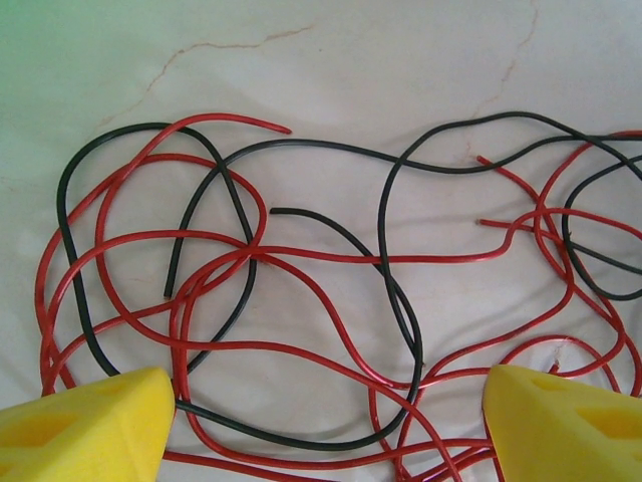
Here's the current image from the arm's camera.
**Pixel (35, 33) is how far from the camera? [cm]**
17.8cm

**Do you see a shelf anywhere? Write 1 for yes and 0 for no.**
0

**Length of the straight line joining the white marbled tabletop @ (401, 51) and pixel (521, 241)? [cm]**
12.4cm

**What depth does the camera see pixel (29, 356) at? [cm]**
15.6cm

